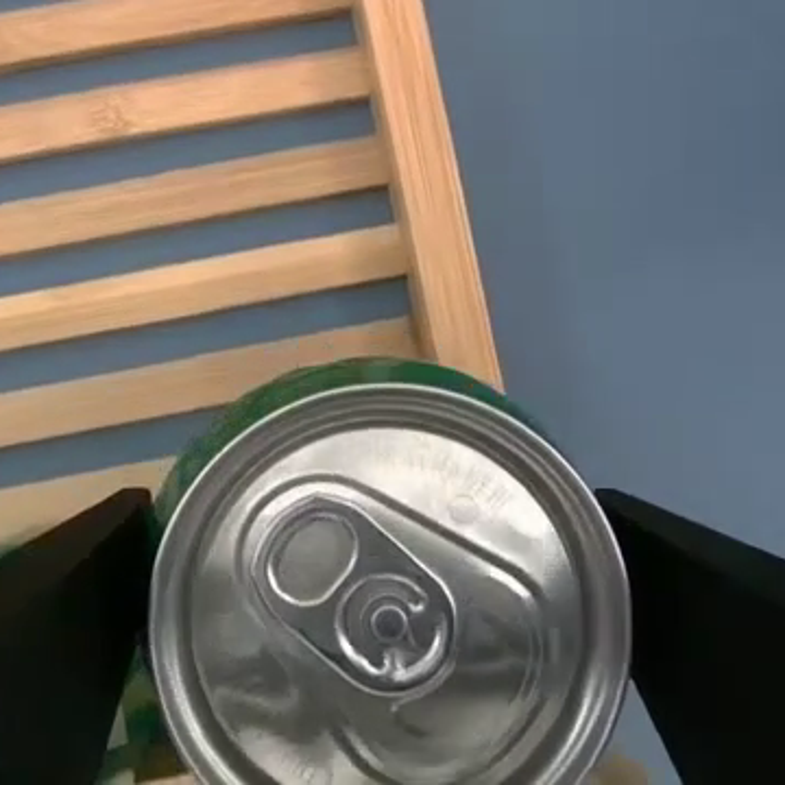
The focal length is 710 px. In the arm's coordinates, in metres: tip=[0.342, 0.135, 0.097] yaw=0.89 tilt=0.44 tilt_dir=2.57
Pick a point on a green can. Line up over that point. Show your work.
Green can: at (384, 592)
Where the gripper would land: (371, 521)
Error right in the image ~ 0.001 m
Error up in the image ~ -0.008 m
Image right, in the arm's axes = (cos(yaw), sin(yaw)) = (cos(0.89), sin(0.89)) = (0.629, 0.777)
Image up, in the arm's axes = (-sin(yaw), cos(yaw)) = (-0.777, 0.629)
Move = error right * image right + error up * image up = 0.001 * (0.629, 0.777) + (-0.008) * (-0.777, 0.629) = (0.007, -0.004) m
Target = tip + move = (0.342, 0.135) + (0.007, -0.004) = (0.349, 0.131) m
Length of the move = sqrt(0.007**2 + (-0.004)**2) = 0.008 m
Lined up already (within 0.02 m)? 0.008 < 0.02, so yes
